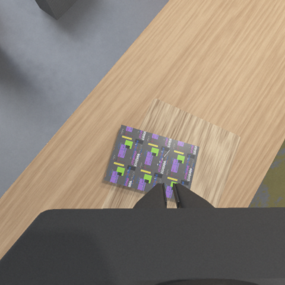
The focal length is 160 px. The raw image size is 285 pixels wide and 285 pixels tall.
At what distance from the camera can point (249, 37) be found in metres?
0.504

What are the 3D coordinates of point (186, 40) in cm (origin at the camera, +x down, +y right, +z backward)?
(-32.3, 14.1, -49.7)

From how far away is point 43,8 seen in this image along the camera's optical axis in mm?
1404

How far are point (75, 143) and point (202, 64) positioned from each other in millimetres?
446

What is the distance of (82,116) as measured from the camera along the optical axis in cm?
45.4

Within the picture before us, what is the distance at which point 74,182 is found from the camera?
42.5 cm

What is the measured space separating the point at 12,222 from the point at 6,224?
14 mm

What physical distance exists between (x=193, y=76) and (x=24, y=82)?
142.7 cm

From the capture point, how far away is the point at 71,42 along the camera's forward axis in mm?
1402

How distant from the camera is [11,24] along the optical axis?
1.419m

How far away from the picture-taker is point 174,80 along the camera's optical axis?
47.6 cm

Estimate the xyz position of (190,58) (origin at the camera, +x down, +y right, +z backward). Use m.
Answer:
(-0.262, 0.152, -0.488)

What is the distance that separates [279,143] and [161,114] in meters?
0.363

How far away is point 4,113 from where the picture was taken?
1.296 metres

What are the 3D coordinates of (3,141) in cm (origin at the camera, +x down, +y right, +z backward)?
(-1.0, -103.7, -126.3)

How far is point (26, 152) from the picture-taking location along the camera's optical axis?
125.1 cm
